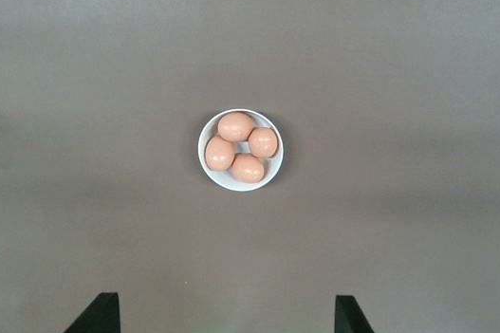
In gripper coordinates, the offset from the fingertips to the bowl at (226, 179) is 27 millimeters left, 1 millimeter up and 379 millimeters forward.
The forward offset of the brown egg at (234, 124) from the gripper's fingertips along the gripper's pointing direction is 351 millimeters.
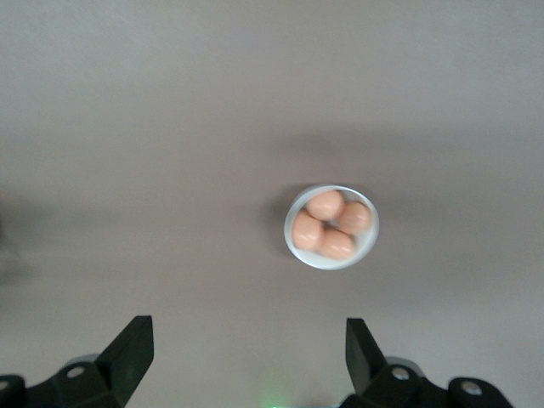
In gripper coordinates, the offset from the fingertips to the brown egg at (324, 207) is 77 millimeters right, 27 millimeters up and 257 millimeters forward.
The forward offset of the bowl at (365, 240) from the gripper's fingertips along the gripper's pointing direction is 290 millimeters.
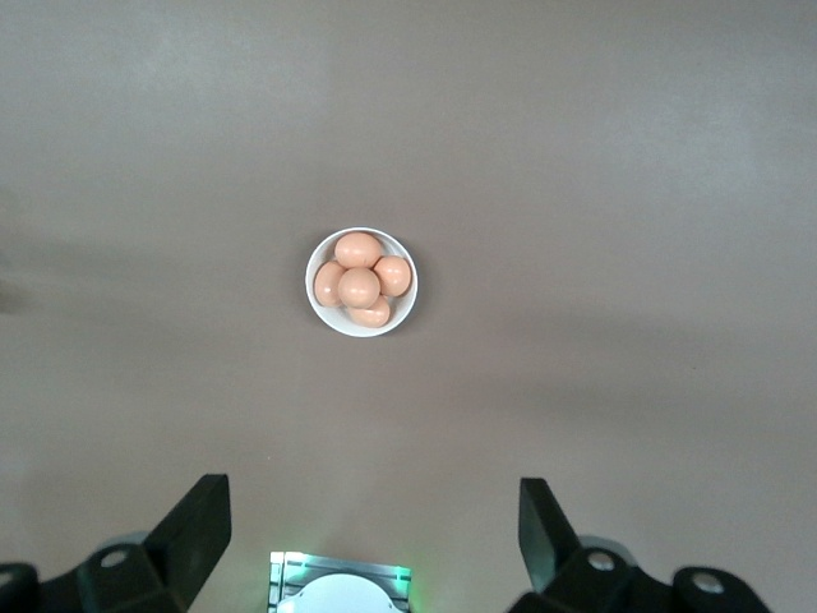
In gripper coordinates, the offset from the fingertips to the brown egg at (355, 249) is 45 millimeters left, 80 millimeters up and 367 millimeters forward.
The forward offset of the bowl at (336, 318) from the gripper's fingertips along the gripper's pointing direction is 389 millimeters.
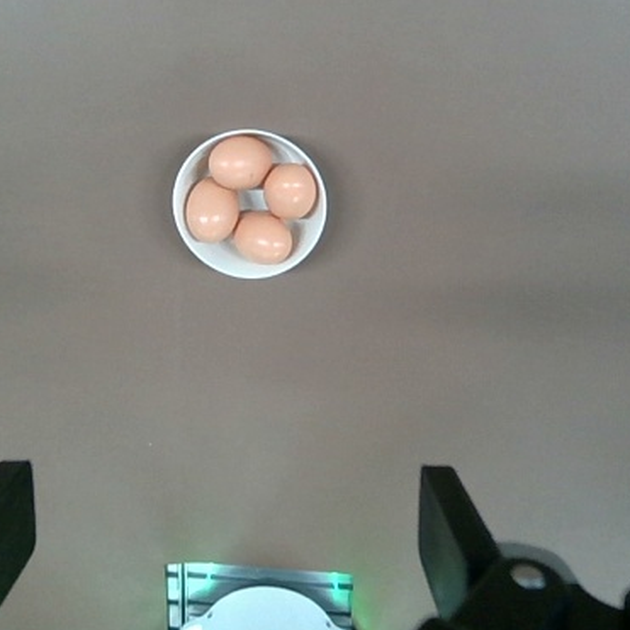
In gripper coordinates, the offset from the fingertips to the bowl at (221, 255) is 30 millimeters left, 4 millimeters up and 375 millimeters forward.
The forward offset of the brown egg at (213, 204) from the gripper's fingertips along the gripper's pointing direction is 357 millimeters.
